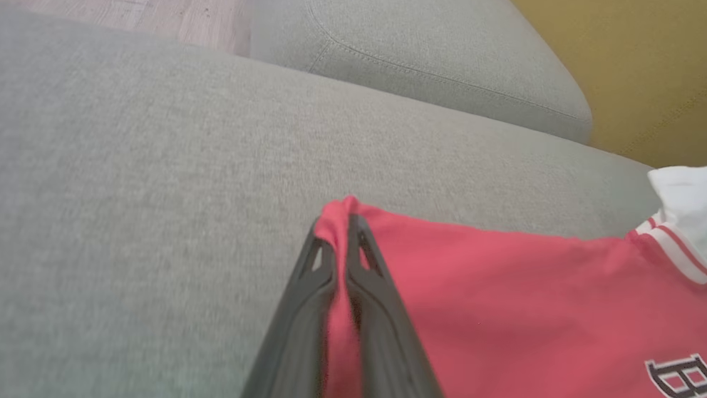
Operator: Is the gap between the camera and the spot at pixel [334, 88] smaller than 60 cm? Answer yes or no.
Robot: Yes.
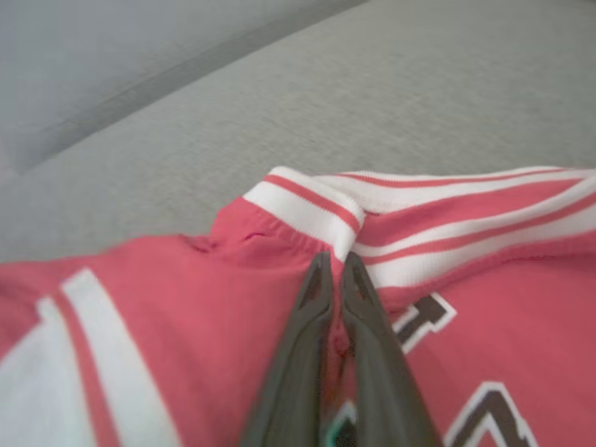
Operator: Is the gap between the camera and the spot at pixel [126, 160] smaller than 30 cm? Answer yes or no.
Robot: Yes.
